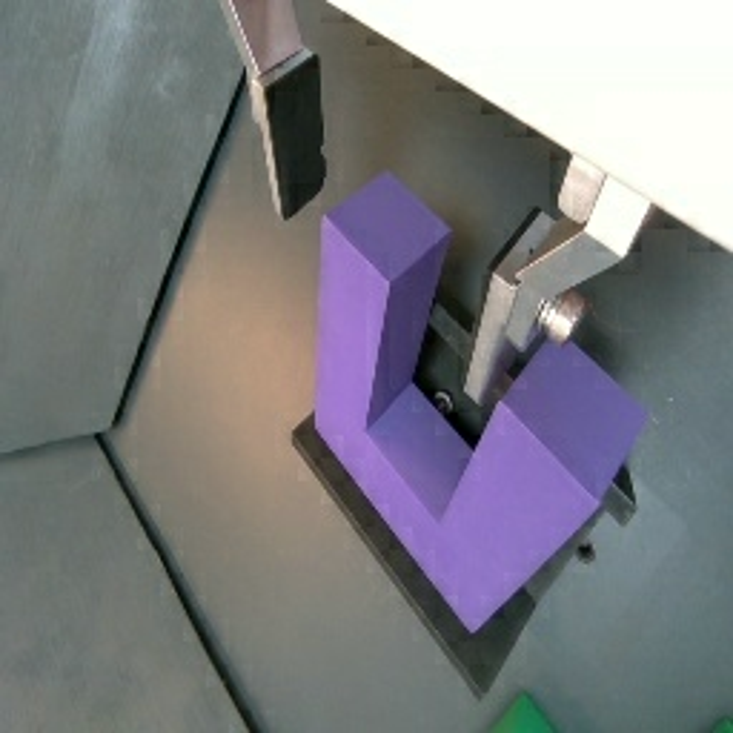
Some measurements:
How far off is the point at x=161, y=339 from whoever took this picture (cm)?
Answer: 32.0cm.
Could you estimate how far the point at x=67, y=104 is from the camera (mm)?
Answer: 264mm.
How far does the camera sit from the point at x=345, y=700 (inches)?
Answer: 9.8in.
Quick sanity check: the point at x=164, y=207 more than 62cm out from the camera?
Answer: Nope.
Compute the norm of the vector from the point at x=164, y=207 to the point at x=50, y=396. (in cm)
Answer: 14.1cm.
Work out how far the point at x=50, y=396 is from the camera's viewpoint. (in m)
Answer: 0.324m.
